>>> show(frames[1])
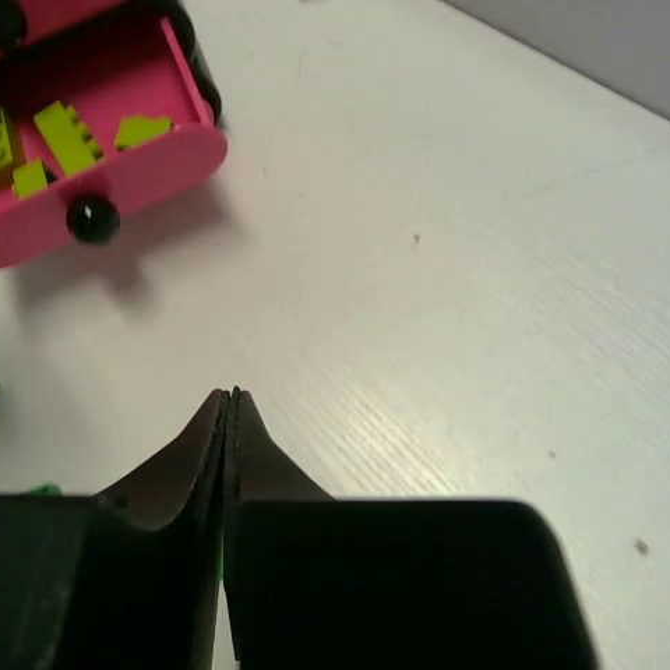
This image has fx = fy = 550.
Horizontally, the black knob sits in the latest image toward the left.
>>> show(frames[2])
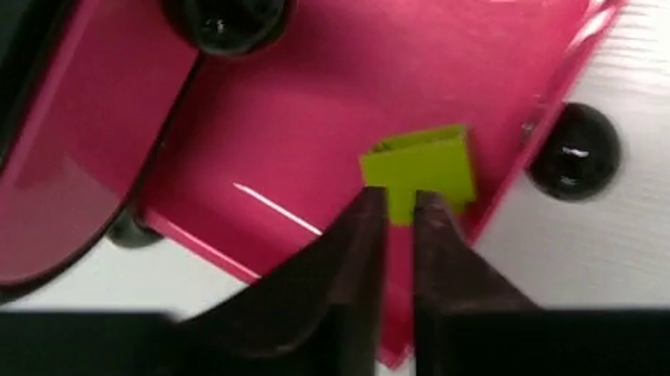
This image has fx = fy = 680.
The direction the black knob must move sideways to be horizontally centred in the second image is left.
